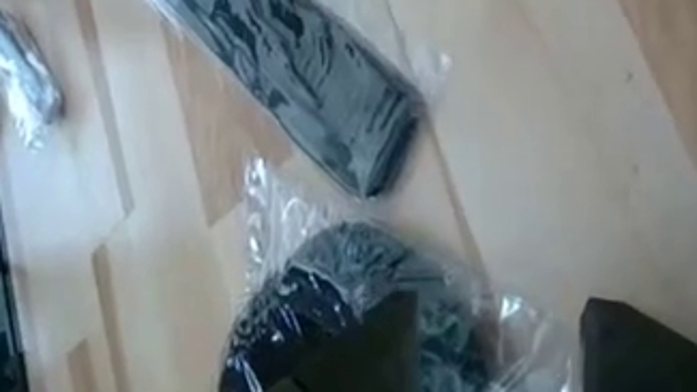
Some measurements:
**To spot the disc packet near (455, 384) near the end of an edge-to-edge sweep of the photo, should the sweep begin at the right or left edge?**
left

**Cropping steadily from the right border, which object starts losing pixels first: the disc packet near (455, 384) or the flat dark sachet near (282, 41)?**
the disc packet

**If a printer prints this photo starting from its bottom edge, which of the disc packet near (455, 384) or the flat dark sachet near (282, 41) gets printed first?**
the disc packet

